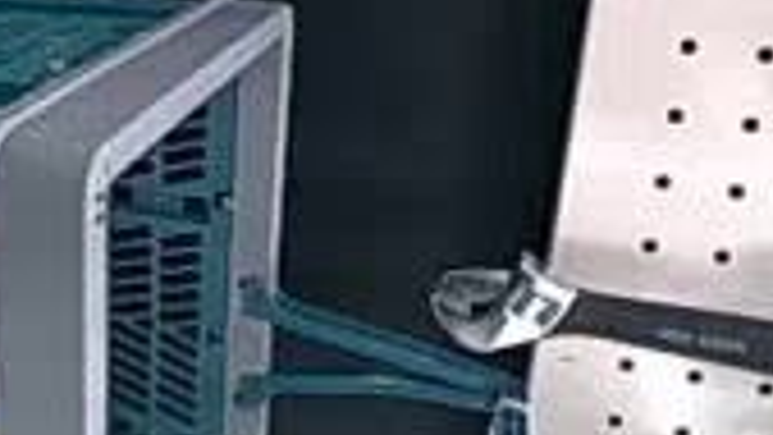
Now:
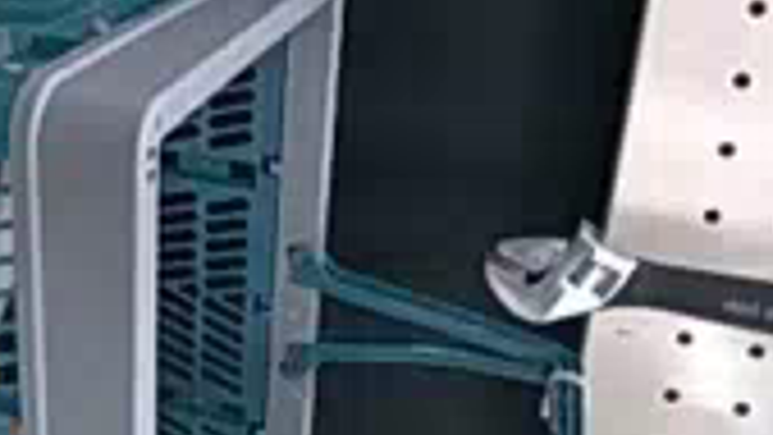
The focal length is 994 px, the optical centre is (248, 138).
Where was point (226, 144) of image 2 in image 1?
[179, 180]
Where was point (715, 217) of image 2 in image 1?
[653, 247]
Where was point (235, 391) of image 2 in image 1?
[189, 423]
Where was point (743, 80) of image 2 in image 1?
[676, 115]
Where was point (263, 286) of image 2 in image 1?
[216, 318]
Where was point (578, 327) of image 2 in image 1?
[524, 355]
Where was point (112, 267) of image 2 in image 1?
[62, 307]
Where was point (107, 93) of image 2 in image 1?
[57, 139]
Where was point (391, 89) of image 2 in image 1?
[341, 124]
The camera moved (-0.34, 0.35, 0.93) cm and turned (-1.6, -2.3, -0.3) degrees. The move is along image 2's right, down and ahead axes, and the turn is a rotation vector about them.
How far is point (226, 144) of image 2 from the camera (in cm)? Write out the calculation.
Match in image 1: (179, 180)
Lens distortion: small
With the camera's turn undone = (179, 180) rotated by (1.6, 2.3, 0.3) degrees = (219, 152)
Shift in y = 152 − 144 = 8 px, too small to triangulate
Estimated depth ≈ 41.9 cm
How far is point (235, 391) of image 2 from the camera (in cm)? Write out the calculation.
Match in image 1: (189, 423)
Lens distortion: small
With the camera's turn undone = (189, 423) rotated by (1.6, 2.3, 0.3) degrees = (228, 393)
Shift in x = 228 − 235 = -7 px, too small to triangulate
Estimated depth ≈ 45.2 cm
